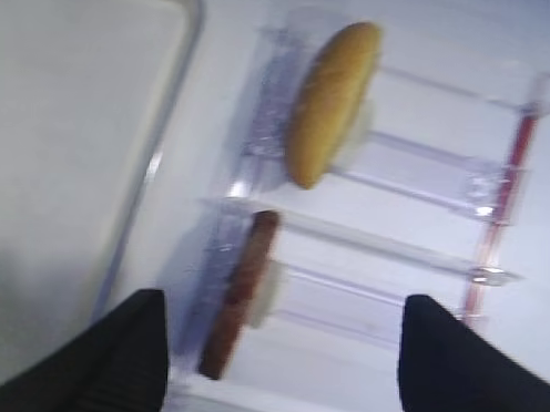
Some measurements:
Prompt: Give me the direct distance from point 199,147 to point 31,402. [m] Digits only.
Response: 0.291

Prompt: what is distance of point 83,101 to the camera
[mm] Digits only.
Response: 359

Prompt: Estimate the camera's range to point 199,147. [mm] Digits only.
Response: 357

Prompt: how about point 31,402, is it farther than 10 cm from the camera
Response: No

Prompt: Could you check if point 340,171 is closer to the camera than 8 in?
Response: No

